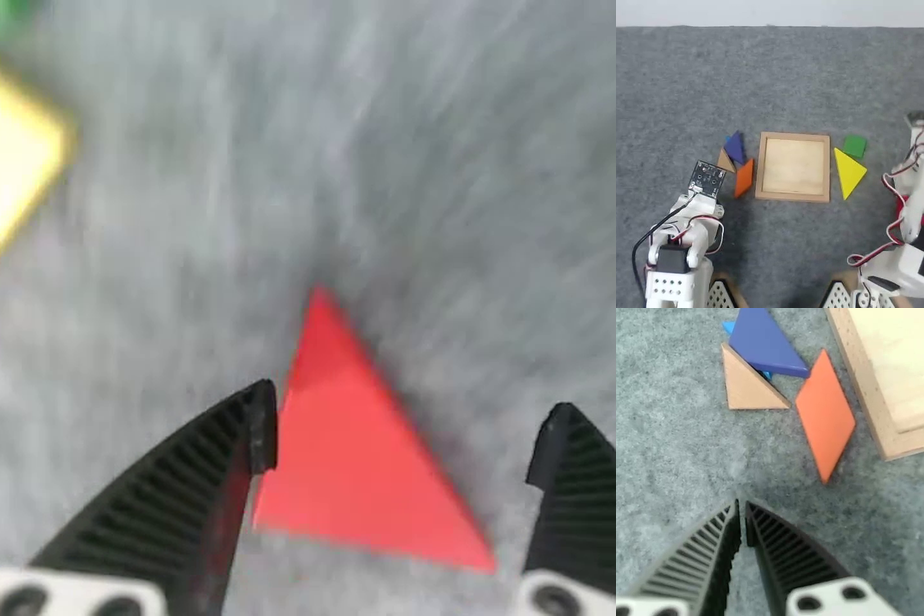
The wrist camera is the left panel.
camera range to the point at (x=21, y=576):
2.9 inches
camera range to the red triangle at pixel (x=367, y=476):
6.0 inches
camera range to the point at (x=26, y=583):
2.9 inches
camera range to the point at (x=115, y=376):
5.7 inches
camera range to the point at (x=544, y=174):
4.7 inches
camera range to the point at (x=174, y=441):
4.1 inches
